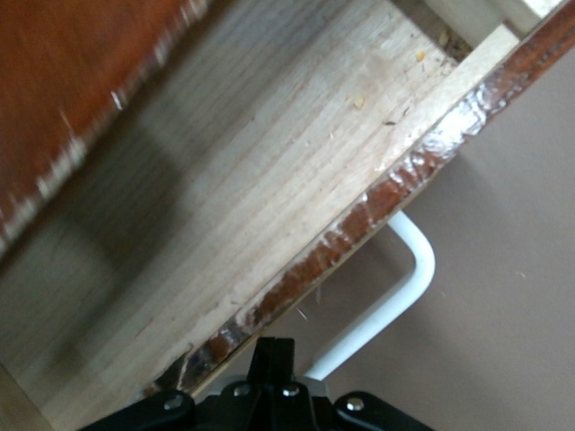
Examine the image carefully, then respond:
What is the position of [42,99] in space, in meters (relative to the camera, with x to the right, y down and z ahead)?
(-0.072, -0.034, 0.115)

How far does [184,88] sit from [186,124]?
1.8 centimetres

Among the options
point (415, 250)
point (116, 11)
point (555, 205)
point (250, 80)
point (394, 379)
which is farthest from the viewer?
point (394, 379)

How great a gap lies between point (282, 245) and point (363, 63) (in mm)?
93

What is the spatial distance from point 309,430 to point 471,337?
238 mm

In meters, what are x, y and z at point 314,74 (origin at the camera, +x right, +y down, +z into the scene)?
(0.012, -0.066, 0.180)

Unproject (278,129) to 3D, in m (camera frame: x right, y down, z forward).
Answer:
(-0.004, -0.041, 0.188)

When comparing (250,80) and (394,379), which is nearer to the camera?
(250,80)

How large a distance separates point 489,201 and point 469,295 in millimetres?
70

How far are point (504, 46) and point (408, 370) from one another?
0.842 feet

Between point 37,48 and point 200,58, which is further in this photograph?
point 200,58

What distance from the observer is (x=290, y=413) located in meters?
0.10

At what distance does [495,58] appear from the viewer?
110 mm

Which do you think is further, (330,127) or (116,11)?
(330,127)

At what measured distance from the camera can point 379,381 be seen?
30.6 centimetres

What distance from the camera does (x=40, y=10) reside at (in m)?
0.11

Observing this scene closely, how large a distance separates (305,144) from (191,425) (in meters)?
0.13

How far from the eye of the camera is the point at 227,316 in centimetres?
14.5

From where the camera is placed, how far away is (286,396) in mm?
114

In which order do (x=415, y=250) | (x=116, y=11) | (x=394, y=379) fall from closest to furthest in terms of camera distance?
1. (x=116, y=11)
2. (x=415, y=250)
3. (x=394, y=379)

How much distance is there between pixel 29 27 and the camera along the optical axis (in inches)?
4.51

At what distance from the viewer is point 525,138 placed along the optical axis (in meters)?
0.27

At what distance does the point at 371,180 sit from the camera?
178 mm
